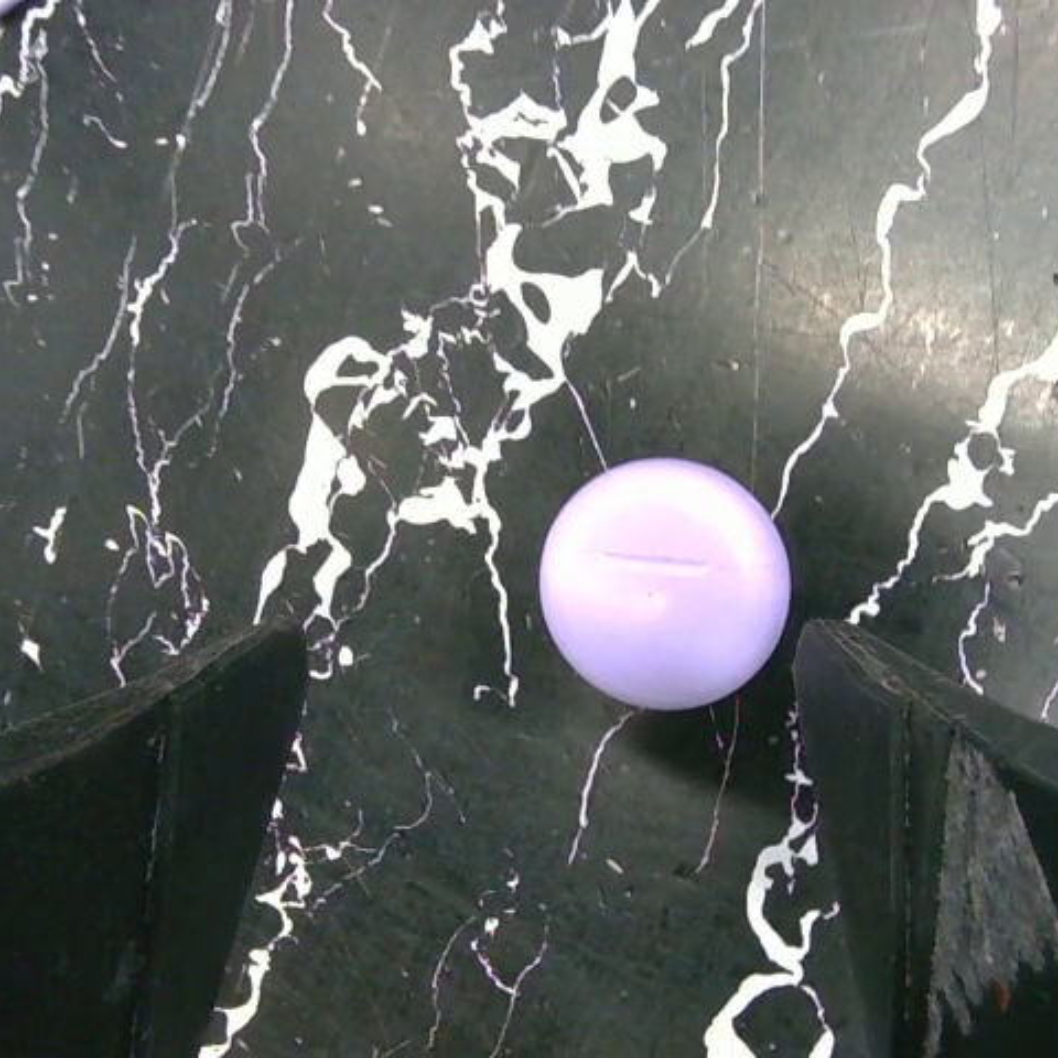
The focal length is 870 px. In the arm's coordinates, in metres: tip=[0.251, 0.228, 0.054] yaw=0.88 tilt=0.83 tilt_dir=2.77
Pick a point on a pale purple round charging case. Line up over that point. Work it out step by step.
Pale purple round charging case: at (666, 571)
Spot straight below the gripper: (580, 616)
Gap right in the image ~ 0.016 m
Gap up in the image ~ 0.009 m
Image right, in the arm's axes = (cos(yaw), sin(yaw)) = (cos(0.88), sin(0.88)) = (0.637, 0.771)
Image up, in the arm's axes = (-sin(yaw), cos(yaw)) = (-0.771, 0.637)
Move = gap right * image right + gap up * image up = 0.016 * (0.637, 0.771) + 0.009 * (-0.771, 0.637) = (0.003, 0.018) m
Target = tip + move = (0.251, 0.228) + (0.003, 0.018) = (0.254, 0.246) m
Length of the move = sqrt(0.003**2 + 0.018**2) = 0.018 m
Already lined up (within 0.02 m)? 0.018 < 0.02, so yes
